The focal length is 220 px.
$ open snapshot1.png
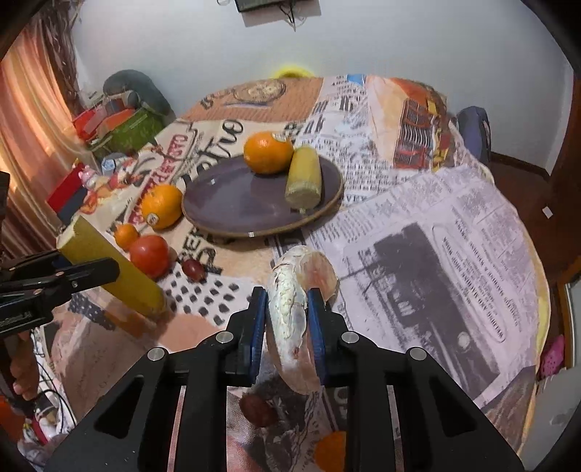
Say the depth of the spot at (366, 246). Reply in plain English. About 0.199 m.
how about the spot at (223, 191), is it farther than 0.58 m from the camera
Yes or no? No
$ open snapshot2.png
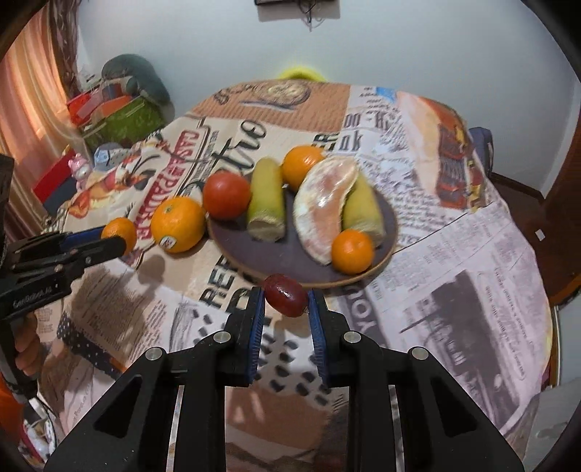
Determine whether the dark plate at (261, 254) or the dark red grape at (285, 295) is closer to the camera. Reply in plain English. Looks like the dark red grape.
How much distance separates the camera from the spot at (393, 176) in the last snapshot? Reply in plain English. It's 0.273 m away.
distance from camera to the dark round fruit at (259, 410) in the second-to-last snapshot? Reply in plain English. The camera is 0.122 m from the dark round fruit at (259, 410) in the second-to-last snapshot.
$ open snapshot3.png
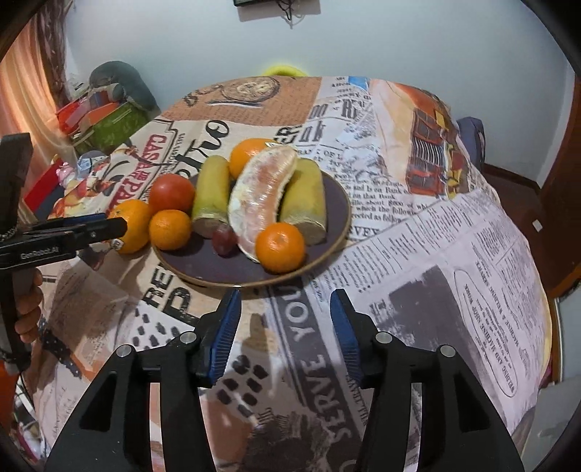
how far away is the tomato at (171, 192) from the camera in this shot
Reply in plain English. Roughly 0.180 m from the viewpoint.
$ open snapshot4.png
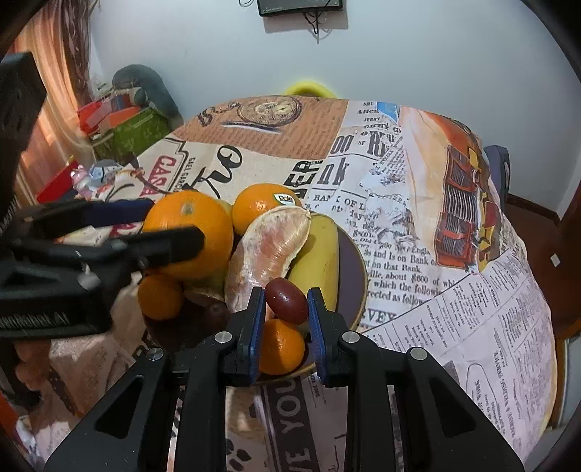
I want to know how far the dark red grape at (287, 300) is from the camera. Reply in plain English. I'd say 0.115 m.
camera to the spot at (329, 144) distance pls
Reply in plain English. The spot at (329, 144) sits about 0.332 m away.
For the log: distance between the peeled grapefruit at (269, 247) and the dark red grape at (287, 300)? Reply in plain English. Around 0.054 m.
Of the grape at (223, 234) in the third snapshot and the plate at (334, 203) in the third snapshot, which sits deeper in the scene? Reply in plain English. Looks like the plate.
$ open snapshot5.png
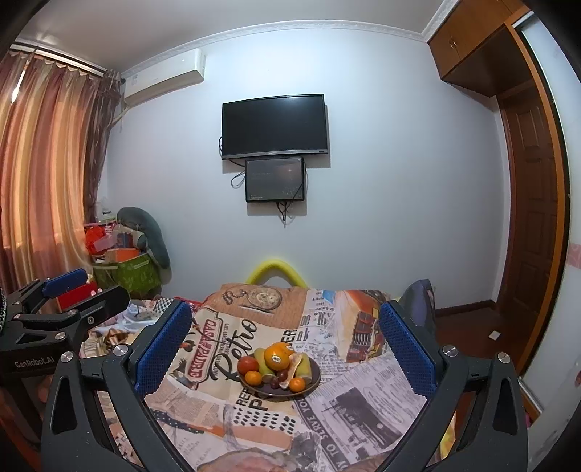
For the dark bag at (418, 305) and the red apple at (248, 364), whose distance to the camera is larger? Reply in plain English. That's the dark bag.
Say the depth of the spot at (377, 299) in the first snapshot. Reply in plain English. Roughly 0.168 m.
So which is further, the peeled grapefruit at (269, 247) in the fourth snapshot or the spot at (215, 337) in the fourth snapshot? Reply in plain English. The peeled grapefruit at (269, 247) in the fourth snapshot is further away.
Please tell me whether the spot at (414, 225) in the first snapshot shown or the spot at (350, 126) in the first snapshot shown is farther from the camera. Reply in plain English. The spot at (350, 126) in the first snapshot shown is further away.
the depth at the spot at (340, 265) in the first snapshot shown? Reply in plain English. The depth is 0.195 m.
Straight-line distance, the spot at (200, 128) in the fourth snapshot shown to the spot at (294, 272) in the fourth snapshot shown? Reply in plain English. Roughly 0.394 m in a straight line.
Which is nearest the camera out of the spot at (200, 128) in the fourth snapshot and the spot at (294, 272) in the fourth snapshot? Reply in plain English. Should be the spot at (294, 272) in the fourth snapshot.
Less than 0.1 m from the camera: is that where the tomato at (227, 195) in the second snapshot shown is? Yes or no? No
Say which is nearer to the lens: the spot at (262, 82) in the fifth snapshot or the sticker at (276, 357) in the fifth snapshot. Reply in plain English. Going with the sticker at (276, 357) in the fifth snapshot.
